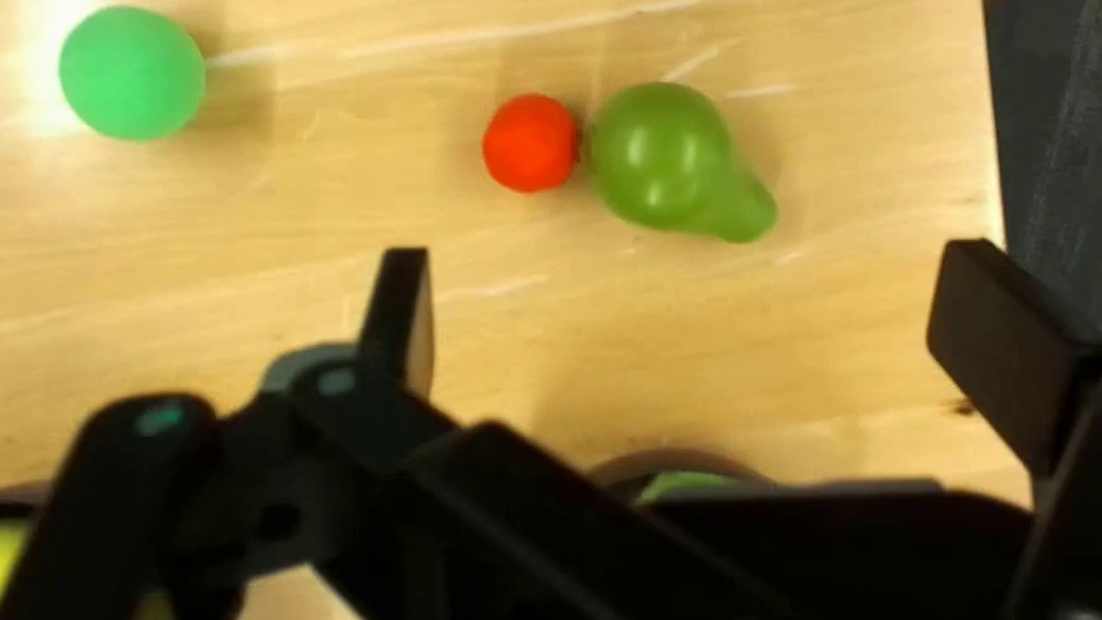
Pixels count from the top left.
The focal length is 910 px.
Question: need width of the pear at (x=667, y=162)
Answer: I'd put it at 6.1 cm.

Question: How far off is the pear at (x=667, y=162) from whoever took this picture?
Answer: Roughly 38.7 cm from the viewpoint.

